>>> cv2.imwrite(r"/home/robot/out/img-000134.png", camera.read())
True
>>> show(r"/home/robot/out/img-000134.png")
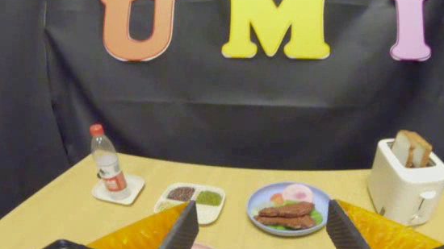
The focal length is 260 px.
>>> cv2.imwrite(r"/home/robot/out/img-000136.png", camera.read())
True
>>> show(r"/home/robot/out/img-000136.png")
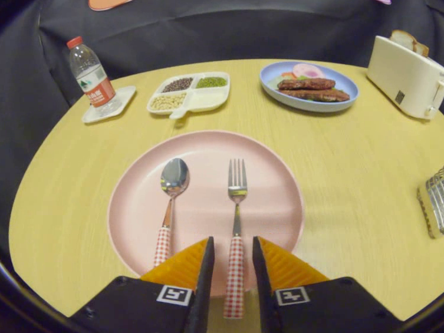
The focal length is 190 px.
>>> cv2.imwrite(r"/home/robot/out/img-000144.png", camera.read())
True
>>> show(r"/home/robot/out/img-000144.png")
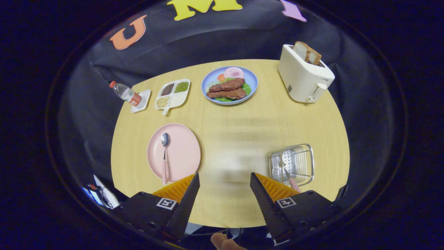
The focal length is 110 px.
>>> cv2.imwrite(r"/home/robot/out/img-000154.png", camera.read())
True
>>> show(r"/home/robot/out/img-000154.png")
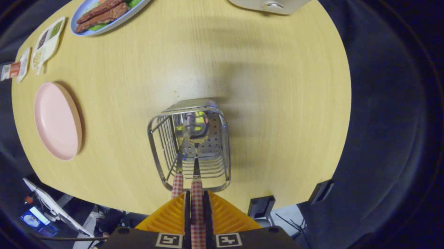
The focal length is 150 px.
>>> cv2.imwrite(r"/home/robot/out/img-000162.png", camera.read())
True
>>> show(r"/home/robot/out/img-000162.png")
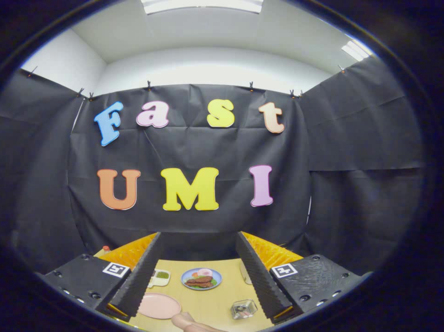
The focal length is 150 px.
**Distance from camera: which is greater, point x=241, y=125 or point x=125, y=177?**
point x=241, y=125

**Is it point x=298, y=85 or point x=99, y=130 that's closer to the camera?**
point x=99, y=130

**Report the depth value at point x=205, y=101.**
about 37.4 in

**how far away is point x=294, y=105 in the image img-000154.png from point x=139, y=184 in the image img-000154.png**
about 14.0 in

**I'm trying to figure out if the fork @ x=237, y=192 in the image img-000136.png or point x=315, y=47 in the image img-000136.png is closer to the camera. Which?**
the fork @ x=237, y=192 in the image img-000136.png

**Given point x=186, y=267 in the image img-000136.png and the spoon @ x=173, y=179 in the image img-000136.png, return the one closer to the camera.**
point x=186, y=267 in the image img-000136.png

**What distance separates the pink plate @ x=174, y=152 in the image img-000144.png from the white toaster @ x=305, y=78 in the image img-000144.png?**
about 18.5 in

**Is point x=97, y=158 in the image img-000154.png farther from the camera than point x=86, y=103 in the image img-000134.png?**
no

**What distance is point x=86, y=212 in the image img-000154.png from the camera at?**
about 27.5 in

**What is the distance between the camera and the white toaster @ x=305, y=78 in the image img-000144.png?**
about 8.4 in

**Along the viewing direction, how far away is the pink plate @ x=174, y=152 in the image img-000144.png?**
about 13.0 in

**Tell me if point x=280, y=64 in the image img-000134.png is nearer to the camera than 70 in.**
yes

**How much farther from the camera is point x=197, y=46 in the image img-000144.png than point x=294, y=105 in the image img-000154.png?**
7.8 in

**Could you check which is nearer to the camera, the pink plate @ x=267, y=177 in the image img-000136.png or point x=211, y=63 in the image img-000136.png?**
the pink plate @ x=267, y=177 in the image img-000136.png

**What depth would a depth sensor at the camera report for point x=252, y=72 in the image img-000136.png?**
about 16.4 in

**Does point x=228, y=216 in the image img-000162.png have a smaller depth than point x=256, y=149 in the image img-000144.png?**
no

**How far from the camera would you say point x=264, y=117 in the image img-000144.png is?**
about 13.2 in

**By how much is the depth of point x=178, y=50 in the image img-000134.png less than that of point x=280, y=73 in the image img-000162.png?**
12.1 in

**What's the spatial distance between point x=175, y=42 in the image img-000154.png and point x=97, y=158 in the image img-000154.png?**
about 12.3 in

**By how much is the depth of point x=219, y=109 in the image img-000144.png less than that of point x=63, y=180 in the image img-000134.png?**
13.7 in

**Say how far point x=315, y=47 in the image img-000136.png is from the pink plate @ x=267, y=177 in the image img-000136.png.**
about 24.7 in

